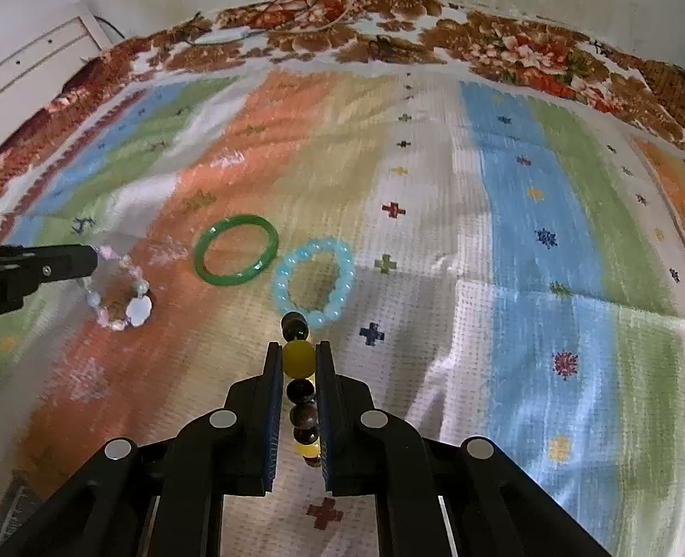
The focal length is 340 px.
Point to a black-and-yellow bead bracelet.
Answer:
[299, 387]

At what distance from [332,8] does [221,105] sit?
50.0 cm

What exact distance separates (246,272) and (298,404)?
15.9cm

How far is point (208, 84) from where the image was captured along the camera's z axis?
1.687ft

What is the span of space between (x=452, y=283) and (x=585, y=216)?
0.618 ft

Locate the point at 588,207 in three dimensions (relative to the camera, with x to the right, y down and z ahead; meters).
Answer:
(0.264, -0.072, 0.288)

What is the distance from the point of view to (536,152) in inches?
13.58

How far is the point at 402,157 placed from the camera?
13.16 inches

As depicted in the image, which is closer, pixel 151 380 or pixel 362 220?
pixel 151 380

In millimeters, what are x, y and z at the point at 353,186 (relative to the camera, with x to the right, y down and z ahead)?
(11, -85, 309)

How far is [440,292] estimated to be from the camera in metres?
0.234

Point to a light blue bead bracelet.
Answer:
(314,282)

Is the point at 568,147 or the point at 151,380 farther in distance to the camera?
the point at 568,147

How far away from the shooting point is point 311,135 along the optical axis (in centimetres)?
37.3

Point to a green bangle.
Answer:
(236, 255)

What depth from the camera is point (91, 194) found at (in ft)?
1.117

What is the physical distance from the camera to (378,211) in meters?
0.285

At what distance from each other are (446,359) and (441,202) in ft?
0.471

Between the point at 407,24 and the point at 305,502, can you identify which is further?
the point at 407,24

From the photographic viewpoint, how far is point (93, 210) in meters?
0.317
